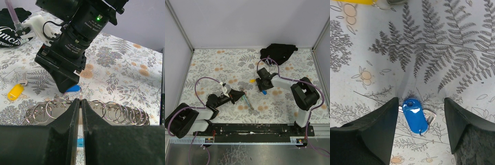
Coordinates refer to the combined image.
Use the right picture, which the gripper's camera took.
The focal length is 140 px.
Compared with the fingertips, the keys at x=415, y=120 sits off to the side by 0.7cm left.
